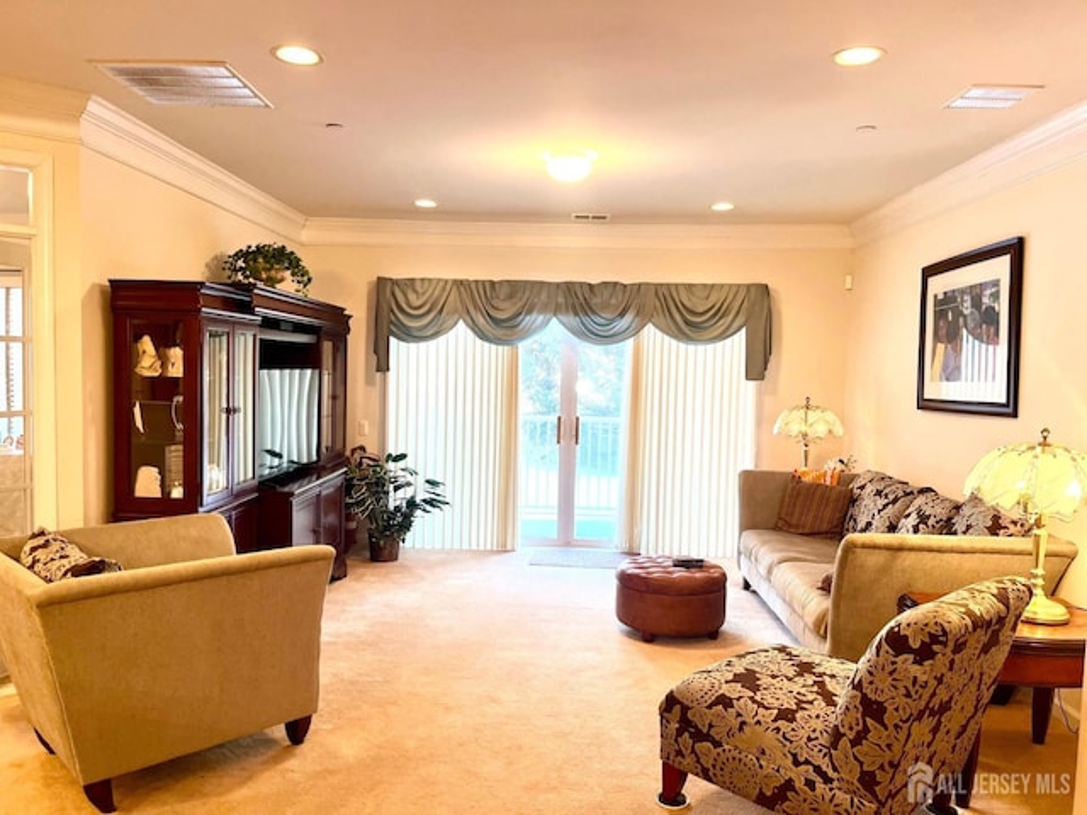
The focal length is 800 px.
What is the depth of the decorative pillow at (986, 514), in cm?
360.0
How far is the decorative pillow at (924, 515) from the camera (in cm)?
400.8
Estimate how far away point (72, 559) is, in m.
2.740
